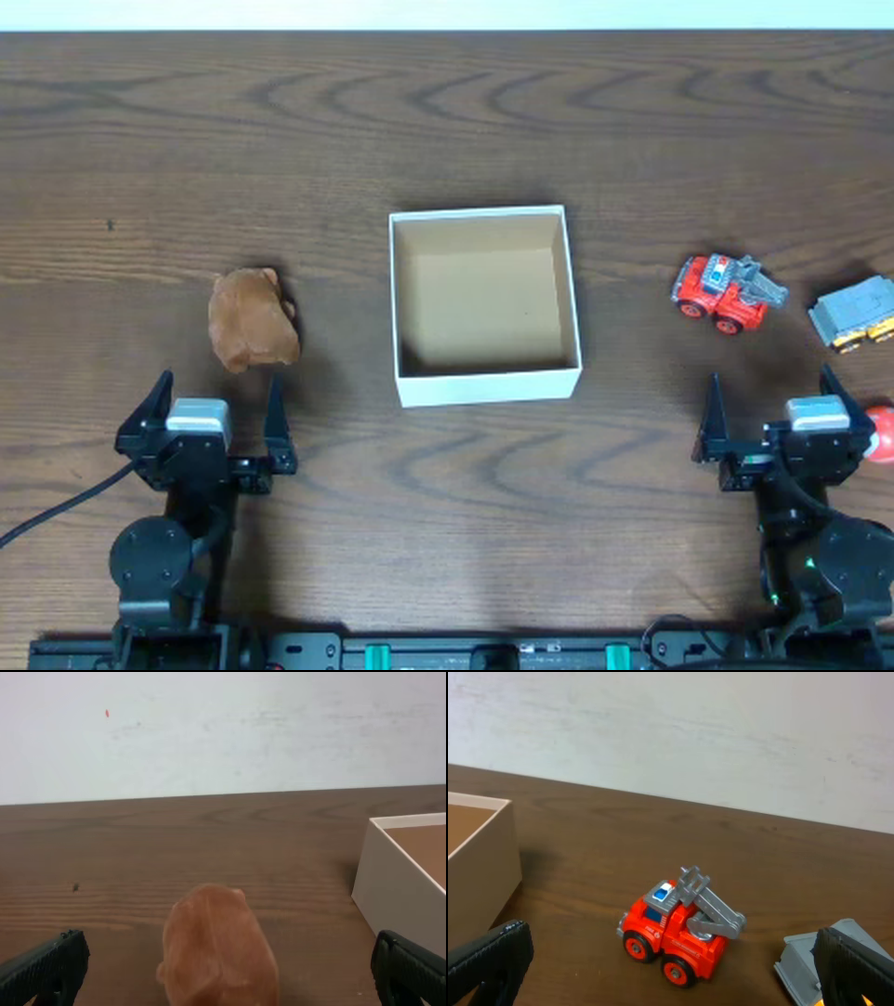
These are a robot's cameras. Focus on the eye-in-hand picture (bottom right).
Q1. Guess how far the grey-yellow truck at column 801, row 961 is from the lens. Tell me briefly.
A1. Its depth is about 23.6 cm.

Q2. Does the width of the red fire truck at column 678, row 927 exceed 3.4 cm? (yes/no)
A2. Yes.

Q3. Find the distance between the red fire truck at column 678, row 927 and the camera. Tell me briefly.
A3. 25.3 cm from the camera.

